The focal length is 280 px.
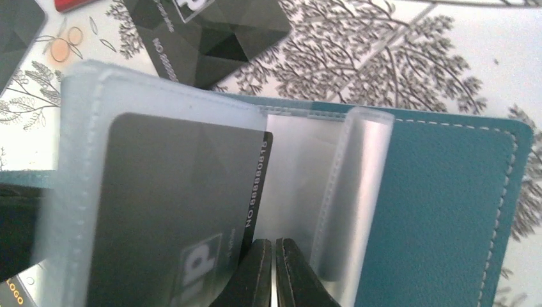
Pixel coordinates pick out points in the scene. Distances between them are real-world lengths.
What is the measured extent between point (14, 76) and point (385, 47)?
0.558 ft

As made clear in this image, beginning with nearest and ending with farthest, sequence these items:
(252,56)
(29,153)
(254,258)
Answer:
(254,258), (252,56), (29,153)

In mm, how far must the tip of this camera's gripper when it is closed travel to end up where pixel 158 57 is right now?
88

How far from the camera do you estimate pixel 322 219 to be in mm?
83

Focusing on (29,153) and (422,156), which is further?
(29,153)

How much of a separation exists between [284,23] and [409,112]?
5.0 centimetres

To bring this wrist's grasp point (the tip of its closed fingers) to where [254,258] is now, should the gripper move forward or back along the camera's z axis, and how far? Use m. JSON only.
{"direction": "back", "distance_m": 0.019}

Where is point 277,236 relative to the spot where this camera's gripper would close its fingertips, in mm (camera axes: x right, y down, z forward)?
(0, -8, -6)

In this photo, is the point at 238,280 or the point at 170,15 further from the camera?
the point at 170,15

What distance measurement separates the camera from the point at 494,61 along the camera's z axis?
0.077 metres

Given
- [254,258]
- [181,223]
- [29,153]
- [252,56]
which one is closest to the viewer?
[181,223]

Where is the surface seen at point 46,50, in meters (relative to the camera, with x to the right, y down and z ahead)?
(-0.106, -0.049, 0.127)

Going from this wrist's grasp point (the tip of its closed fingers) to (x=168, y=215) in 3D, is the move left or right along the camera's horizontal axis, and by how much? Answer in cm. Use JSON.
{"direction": "left", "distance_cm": 2.1}

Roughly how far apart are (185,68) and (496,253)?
119 millimetres

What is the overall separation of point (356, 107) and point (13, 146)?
16.7 centimetres

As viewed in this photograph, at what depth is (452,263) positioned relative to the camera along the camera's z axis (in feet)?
0.259

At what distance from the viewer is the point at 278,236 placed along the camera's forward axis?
3.52 inches

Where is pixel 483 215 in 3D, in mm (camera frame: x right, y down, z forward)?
(60, 17, 76)

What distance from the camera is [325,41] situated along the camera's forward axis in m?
0.090

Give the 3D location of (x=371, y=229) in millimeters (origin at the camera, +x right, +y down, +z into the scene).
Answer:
(30, 22, 83)

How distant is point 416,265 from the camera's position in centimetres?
8.1

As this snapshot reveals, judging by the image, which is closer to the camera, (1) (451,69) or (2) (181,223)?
(2) (181,223)

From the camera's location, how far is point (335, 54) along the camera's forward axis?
89 millimetres

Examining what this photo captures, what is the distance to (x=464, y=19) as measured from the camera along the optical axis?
78mm

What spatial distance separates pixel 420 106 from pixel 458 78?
0.013m

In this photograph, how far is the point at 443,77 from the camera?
3.18 inches

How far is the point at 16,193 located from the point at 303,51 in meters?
0.087
